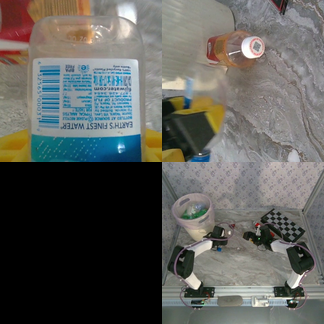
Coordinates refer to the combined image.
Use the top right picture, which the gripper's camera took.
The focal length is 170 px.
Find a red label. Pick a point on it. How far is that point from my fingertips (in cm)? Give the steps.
Where the fingertips would meet: pixel (267, 156), depth ≈ 9.3 cm
Red label: pixel (213, 50), depth ≈ 29.5 cm
Ahead = object depth - fingertip depth = 29.5 - 9.3 = 20.2 cm
Right of the fingertips ≈ -9.2 cm
Down from the fingertips ≈ -10.9 cm
Straight-line distance = √(ahead² + right² + down²) = √(20.2² + (-9.2)² + (-10.9)²) = 24.7 cm
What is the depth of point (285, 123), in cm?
21.8
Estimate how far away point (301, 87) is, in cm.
20.5
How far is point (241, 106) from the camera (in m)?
0.314
